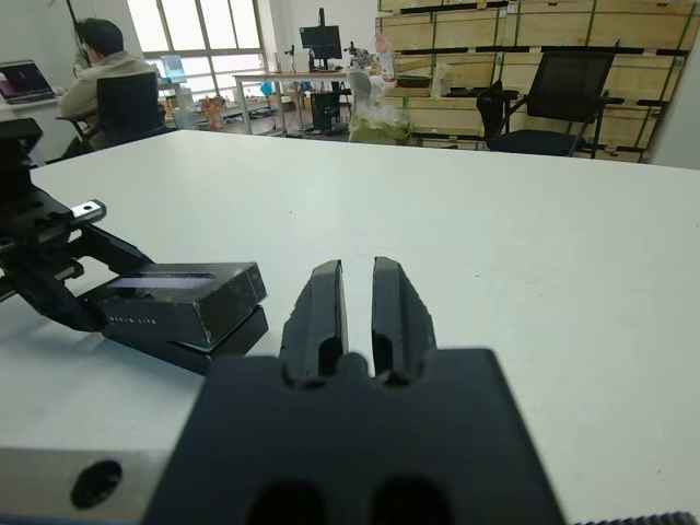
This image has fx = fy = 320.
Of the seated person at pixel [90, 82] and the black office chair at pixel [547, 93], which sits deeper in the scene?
The black office chair.
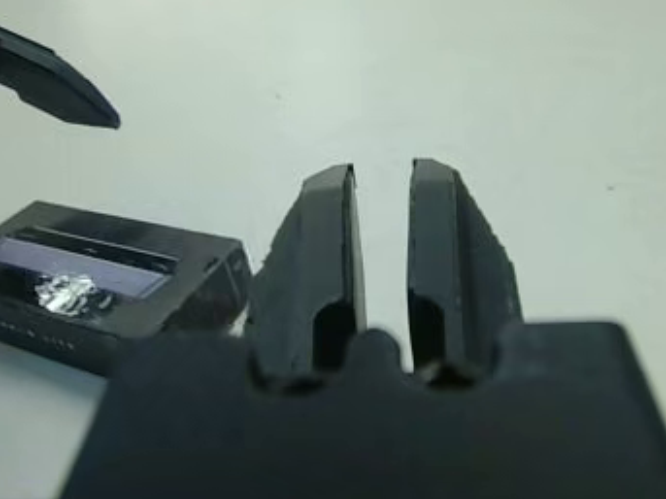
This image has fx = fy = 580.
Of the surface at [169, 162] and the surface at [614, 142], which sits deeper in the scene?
The surface at [169, 162].
